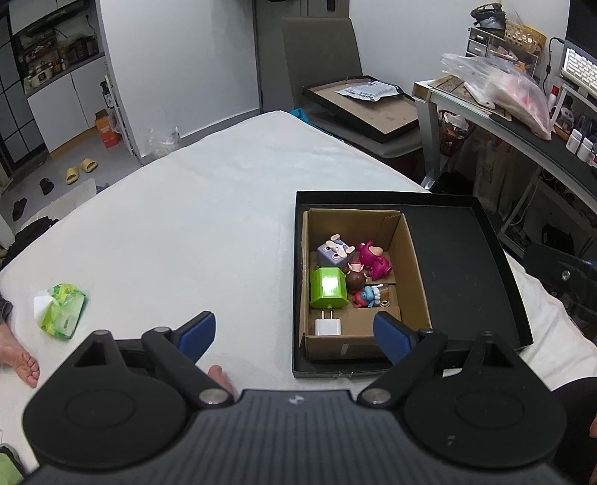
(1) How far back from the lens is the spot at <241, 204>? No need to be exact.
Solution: approximately 56 cm
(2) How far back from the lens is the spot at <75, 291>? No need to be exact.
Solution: approximately 40 cm
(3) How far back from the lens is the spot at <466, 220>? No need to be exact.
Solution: approximately 51 cm
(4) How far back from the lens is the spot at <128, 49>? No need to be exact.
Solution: approximately 98 cm
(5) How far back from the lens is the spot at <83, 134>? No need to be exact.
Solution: approximately 190 cm
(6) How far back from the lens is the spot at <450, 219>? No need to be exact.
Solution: approximately 52 cm
